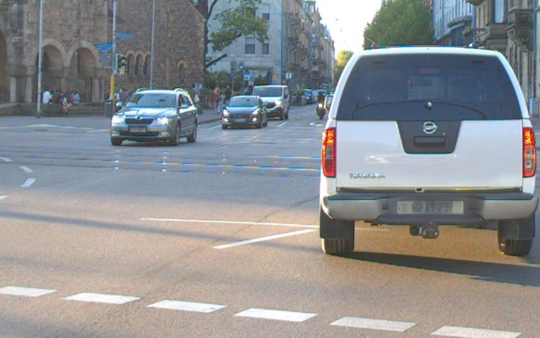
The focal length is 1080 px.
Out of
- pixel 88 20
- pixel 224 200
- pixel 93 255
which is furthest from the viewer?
pixel 88 20

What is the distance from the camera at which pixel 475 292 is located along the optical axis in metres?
8.01

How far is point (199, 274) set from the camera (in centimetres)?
920

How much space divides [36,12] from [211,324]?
53509 mm

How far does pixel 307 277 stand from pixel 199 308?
4.24ft

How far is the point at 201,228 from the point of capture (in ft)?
39.2

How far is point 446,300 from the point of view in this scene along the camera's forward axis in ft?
25.6

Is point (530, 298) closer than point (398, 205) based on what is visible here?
Yes

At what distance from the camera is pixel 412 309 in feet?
24.6

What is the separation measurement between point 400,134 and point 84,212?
637cm

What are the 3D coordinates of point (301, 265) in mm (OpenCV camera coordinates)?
(277, 779, 9304)

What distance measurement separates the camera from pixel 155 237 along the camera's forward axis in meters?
11.3

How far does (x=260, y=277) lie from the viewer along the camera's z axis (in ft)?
29.0

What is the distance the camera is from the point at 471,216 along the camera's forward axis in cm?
823

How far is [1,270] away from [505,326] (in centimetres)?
465

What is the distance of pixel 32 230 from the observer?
1210cm

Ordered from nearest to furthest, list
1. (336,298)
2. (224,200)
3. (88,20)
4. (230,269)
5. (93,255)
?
1. (336,298)
2. (230,269)
3. (93,255)
4. (224,200)
5. (88,20)

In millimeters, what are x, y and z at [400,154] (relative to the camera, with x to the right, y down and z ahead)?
(1008, -105, 8352)

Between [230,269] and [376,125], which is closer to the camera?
[376,125]

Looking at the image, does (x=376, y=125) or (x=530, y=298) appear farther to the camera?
(x=376, y=125)

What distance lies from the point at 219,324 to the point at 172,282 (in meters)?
1.56

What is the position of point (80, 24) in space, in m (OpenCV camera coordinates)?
(-10.51, -7.70, 61.85)

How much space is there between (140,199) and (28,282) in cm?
635
